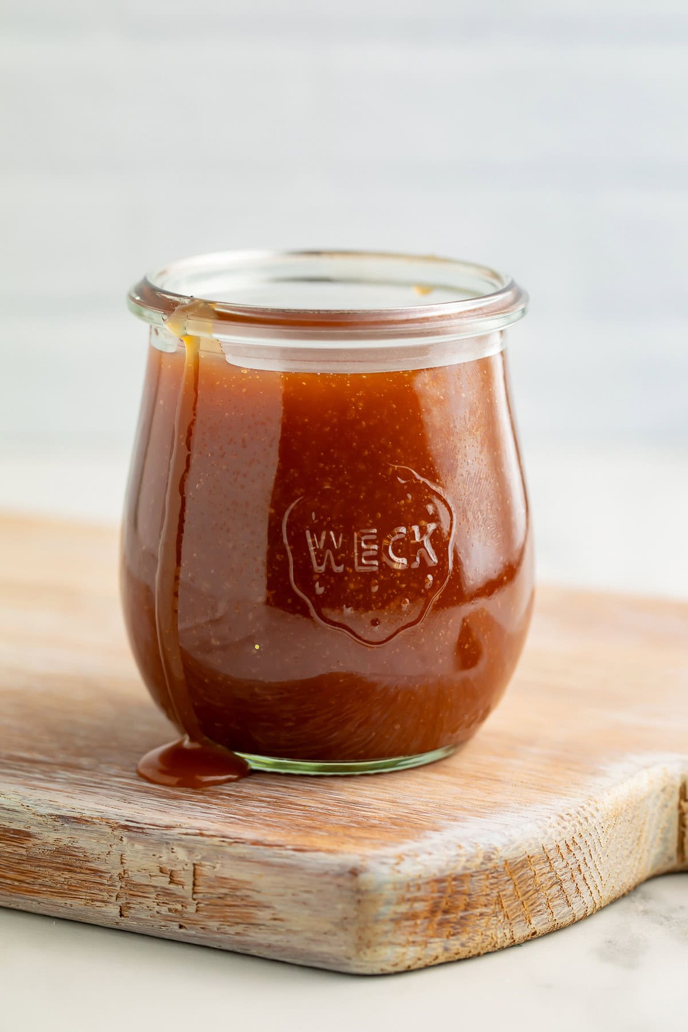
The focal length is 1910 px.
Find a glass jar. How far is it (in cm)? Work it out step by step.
Position in the image: (324, 512)
Endpoints: (312, 772), (340, 252)
Apparent span = sqrt((340 - 312)**2 + (772 - 252)**2) = 521 px
Actual span ~ 8.8 cm
Distance from the camera = focal length * actual span / apparent span = 1910 * 8.8 / 521 = 32.3 cm
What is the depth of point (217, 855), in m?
0.30
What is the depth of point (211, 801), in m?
0.32
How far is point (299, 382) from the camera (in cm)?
31.4
